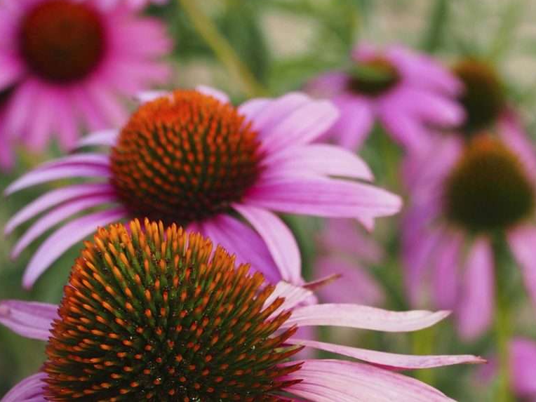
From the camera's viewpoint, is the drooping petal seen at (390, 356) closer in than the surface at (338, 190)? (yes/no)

Yes

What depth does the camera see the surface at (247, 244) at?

27 cm

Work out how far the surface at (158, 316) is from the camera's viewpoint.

24 cm

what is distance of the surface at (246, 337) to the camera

24 cm

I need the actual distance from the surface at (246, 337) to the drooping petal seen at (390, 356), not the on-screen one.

3 cm

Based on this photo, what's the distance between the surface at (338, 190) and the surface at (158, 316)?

5 cm

